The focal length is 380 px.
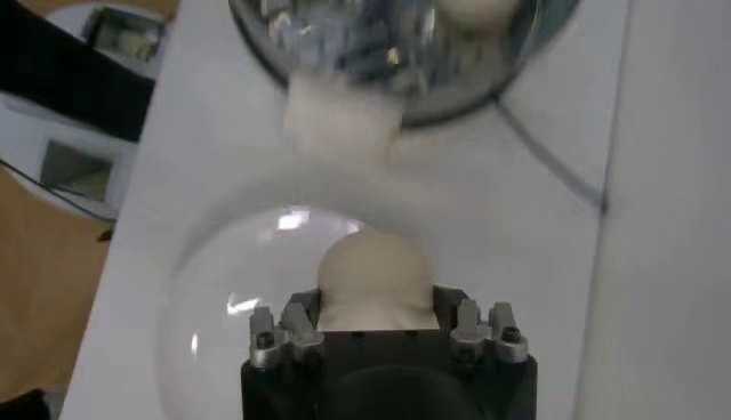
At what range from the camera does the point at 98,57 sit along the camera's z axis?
0.850 meters

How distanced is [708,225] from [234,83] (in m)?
0.537

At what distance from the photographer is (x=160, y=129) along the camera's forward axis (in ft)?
1.533

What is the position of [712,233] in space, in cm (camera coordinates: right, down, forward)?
(31.7, 1.8, 34.7)

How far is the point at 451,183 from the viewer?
1.613ft

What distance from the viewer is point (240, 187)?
0.468m

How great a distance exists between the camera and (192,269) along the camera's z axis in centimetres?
42.7

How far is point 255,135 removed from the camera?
47.7 centimetres

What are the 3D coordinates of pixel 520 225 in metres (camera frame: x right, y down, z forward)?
(0.196, 0.014, 0.493)

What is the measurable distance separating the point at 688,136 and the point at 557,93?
0.167m

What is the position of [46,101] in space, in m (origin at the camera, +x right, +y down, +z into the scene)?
(-0.679, -0.238, 0.788)

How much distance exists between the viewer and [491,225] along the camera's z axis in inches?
19.29

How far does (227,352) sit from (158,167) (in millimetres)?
239

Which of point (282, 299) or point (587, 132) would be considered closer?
point (282, 299)

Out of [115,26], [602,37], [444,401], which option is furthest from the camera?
[115,26]

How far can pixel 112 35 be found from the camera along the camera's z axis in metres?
1.080

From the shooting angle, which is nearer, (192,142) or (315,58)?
(315,58)

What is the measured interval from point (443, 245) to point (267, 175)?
0.239 meters

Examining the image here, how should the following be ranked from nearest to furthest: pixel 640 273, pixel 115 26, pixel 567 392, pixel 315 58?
1. pixel 315 58
2. pixel 640 273
3. pixel 567 392
4. pixel 115 26

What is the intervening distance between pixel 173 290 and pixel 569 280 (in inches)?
19.11

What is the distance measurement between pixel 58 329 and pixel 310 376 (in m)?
1.428

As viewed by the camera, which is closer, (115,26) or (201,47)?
(201,47)

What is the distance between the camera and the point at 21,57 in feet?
2.336
